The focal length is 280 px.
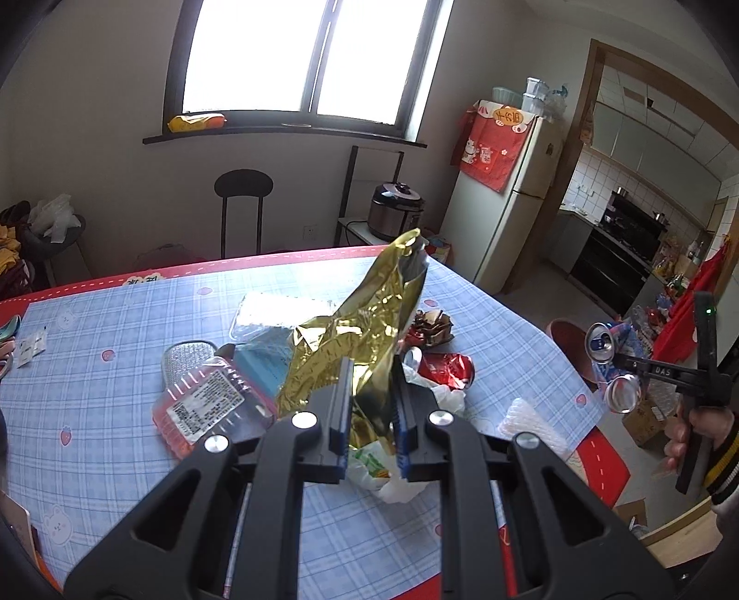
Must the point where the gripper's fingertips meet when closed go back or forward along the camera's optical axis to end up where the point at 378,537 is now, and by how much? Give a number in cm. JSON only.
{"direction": "forward", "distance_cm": 9.8}

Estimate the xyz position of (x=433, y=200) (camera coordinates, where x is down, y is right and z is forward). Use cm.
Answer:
(-71.7, 47.3, 200.4)

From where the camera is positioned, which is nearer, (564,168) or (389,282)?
(389,282)

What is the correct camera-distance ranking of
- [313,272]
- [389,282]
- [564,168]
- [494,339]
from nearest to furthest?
[389,282] < [494,339] < [313,272] < [564,168]

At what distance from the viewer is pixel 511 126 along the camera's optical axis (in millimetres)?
1351

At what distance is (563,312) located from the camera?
2278mm

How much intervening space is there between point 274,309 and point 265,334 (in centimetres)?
4.8

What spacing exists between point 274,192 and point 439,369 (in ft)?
4.09

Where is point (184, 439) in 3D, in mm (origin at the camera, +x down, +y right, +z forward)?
(145, -188, 217)

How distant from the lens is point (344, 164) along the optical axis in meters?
1.44

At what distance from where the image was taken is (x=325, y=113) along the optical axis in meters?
1.33

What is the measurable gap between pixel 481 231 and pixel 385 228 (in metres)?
0.73

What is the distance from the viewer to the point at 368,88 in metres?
1.36

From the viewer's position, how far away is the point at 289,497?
0.05m

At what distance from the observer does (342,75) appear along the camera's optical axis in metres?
1.21

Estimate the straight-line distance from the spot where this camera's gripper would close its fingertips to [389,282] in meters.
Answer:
0.04

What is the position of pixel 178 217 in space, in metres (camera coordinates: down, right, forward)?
(-0.363, -0.870, 1.049)

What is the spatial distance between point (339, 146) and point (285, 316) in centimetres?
125.8

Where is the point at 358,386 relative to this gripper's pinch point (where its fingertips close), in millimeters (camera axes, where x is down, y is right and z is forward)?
(3, -5, -15)

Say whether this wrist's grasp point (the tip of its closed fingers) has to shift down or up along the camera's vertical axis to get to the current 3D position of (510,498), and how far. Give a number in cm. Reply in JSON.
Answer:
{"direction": "down", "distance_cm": 2.1}

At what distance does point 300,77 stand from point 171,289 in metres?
1.28

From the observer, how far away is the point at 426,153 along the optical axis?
1701 mm

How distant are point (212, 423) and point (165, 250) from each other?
1210 mm

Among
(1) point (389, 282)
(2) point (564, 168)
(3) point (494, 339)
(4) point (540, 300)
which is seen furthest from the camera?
(4) point (540, 300)

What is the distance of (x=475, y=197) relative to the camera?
1.73 m

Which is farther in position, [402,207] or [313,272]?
[402,207]
